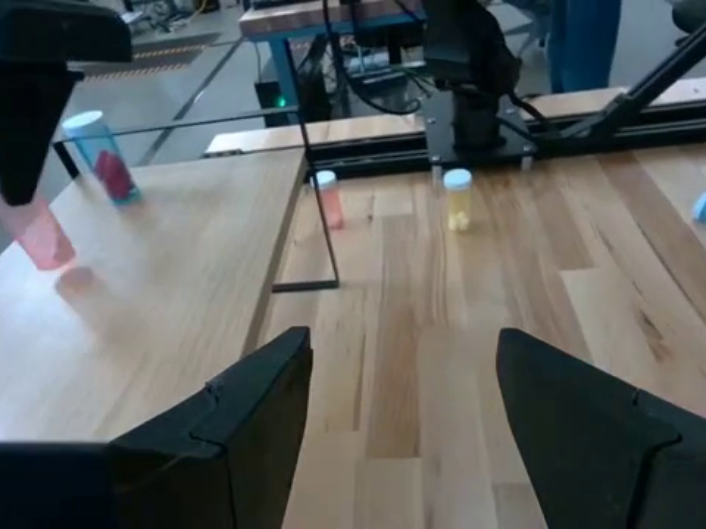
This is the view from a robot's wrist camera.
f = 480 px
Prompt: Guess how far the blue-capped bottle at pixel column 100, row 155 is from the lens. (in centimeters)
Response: 33.3 centimeters.

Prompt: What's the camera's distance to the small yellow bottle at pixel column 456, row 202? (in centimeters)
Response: 47.4 centimeters.

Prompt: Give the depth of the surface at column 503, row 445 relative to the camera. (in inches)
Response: 12.4 inches.

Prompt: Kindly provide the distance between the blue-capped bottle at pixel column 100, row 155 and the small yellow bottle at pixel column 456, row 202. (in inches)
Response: 12.3 inches.

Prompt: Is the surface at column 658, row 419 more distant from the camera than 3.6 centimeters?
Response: Yes.

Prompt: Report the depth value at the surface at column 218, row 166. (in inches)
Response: 14.6 inches.

